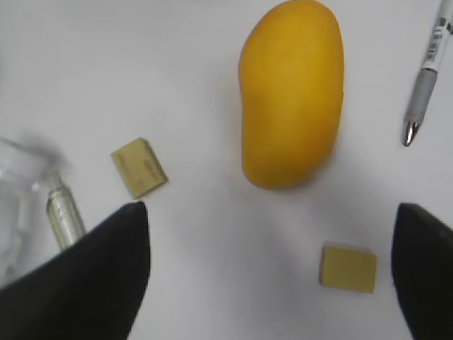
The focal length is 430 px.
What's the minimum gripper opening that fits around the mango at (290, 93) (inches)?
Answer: Approx. 2.4 in.
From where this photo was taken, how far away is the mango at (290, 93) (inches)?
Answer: Approx. 9.3 in.
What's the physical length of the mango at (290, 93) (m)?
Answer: Approx. 0.112 m.
